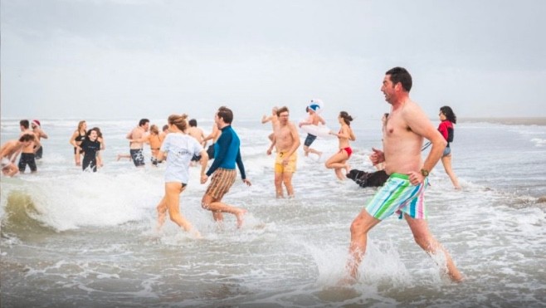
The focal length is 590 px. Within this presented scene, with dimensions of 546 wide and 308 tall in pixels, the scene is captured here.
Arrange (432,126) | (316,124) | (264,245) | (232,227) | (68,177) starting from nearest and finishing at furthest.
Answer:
(432,126) < (264,245) < (232,227) < (68,177) < (316,124)

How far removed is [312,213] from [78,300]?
5215 millimetres

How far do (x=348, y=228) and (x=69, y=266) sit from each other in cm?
380

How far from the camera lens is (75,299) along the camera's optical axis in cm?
483

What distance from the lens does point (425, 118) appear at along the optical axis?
4.55 meters

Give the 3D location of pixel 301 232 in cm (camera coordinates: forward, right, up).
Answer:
(790, 39, -106)

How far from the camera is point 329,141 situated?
36.8 meters

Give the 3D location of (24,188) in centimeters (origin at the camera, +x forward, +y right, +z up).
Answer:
(965, -409, -56)

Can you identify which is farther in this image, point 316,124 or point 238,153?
point 316,124

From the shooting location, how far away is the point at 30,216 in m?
8.58

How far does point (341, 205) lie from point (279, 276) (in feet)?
16.4

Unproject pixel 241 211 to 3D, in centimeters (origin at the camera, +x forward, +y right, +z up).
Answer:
(780, -42, -76)

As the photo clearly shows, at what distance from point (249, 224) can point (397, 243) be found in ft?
6.96

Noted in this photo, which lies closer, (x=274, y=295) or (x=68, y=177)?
(x=274, y=295)

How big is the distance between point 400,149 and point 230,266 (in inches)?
87.3

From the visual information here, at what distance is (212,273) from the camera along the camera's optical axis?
5.63 m

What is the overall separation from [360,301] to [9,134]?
4086 centimetres

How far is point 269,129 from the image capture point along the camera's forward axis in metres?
58.8

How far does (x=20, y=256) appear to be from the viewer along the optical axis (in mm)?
6418

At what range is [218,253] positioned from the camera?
6.50m

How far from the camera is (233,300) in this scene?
4758mm

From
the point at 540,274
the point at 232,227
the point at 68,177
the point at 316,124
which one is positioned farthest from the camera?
the point at 316,124

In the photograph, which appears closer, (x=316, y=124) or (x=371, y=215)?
(x=371, y=215)
